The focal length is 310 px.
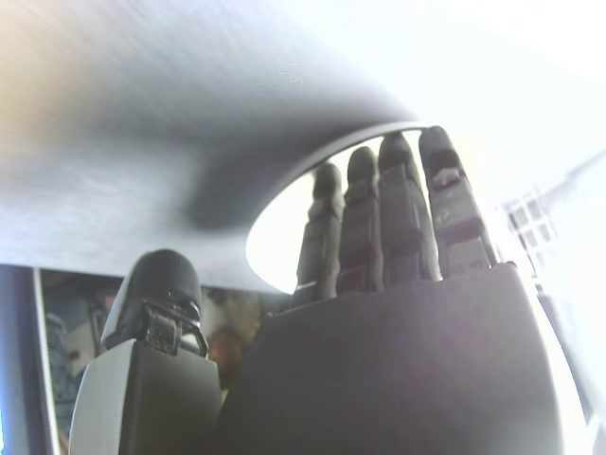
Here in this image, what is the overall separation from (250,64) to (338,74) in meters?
0.041

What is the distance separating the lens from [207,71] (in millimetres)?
116

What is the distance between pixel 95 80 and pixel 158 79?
2.0 cm

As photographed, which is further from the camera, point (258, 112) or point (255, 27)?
point (258, 112)

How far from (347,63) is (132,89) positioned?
86 millimetres

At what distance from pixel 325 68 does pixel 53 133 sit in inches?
4.46

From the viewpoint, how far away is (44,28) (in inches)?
3.31

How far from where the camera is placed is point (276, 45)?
0.375 feet

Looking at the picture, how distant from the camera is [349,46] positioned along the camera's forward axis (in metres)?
0.126

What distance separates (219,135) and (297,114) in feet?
0.133

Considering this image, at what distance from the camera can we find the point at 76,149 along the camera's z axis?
0.444ft

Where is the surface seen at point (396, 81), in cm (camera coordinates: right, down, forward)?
(3.6, -8.1, 15.7)

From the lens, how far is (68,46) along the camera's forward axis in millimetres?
91

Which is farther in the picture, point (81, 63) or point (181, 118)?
point (181, 118)

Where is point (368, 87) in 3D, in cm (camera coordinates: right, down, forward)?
(2.2, -7.7, 15.5)

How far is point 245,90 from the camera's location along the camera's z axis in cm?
13.1

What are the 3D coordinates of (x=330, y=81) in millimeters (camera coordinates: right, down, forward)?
(3, -73, 142)

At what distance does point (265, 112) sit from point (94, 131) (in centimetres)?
7.2

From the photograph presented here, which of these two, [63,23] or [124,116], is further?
[124,116]

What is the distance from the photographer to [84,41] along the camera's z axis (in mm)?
91

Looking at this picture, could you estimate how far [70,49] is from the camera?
92 mm
